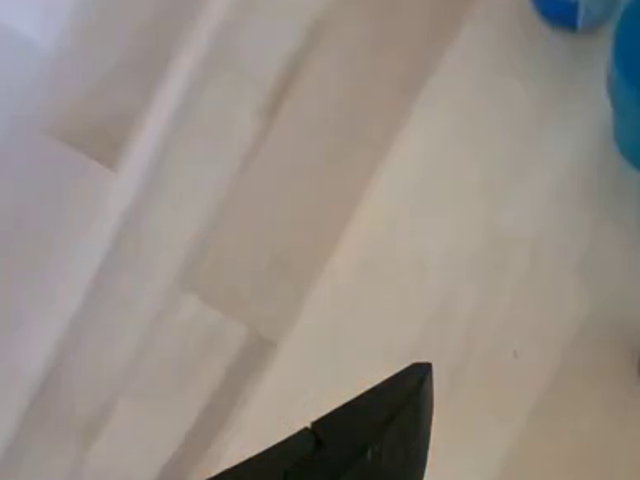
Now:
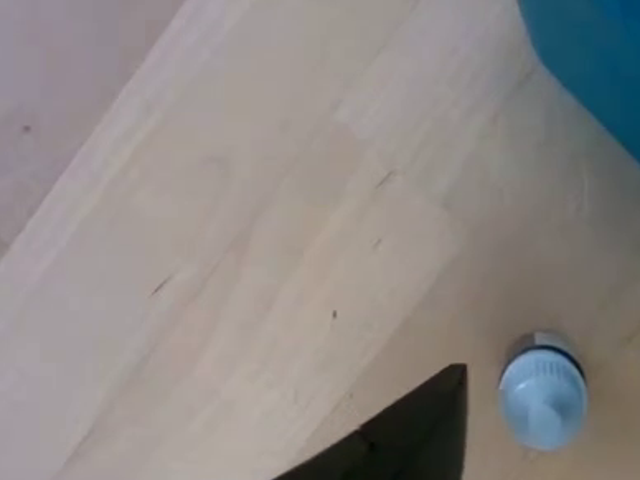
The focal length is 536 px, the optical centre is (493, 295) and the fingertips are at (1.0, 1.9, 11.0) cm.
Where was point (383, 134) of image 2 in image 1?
[531, 226]
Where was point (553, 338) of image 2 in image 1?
out of view
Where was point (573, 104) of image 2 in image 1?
out of view
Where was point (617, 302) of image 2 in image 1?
out of view
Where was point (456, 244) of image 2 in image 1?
[591, 291]
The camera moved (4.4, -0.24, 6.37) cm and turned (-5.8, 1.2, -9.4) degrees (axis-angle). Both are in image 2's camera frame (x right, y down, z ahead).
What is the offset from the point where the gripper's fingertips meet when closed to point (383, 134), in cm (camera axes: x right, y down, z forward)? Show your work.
Same point in image 1: (531, 226)
Lens distortion: small
Corrected for the turn = (531, 226) rotated by (5.8, -1.2, 9.4) degrees = (536, 177)
Disparity in x = 536 - 383 = 153 px
Pixels from centre = 536 - 493 = 43 px
Depth = (focal length × move right - pixels from centre × move ahead) / disparity = (536 × 4.4 - 43 × 6.37) / 153 = (2358.4 - 273.91) / 153 = 2084.49 / 153 = 13.6 cm
Right of the camera = (x - centre x) × depth / focal length = (383 - 493) × 13.6 / 536 = -2.8 cm
Down from the camera = (y - centre y) × depth / focal length = (134 - 295) × 13.6 / 536 = -4.1 cm
From the fingertips = (right, down, depth) - fingertips = (-2.8, -4.1, 13.6) - (1.0, 1.9, 11.0) = (-3.8, -6.0, 2.6) cm
Would closing now pinch that exact spot? no
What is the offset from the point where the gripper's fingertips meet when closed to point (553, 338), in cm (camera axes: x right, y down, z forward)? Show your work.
Same point in image 1: out of view, so can't triangulate
Depth by eye ≈ 14.0 cm
Right of the camera = (x - centre x) × depth / focal length = (553 - 493) × 14.0 / 536 = 1.6 cm
Down from the camera = (y - centre y) × depth / focal length = (338 - 295) × 14.0 / 536 = 1.1 cm
From the fingertips = (right, down, depth) - fingertips = (1.6, 1.1, 14.0) - (1.0, 1.9, 11.0) = (0.6, -0.8, 3.0) cm
Would closing now pinch that exact spot? no
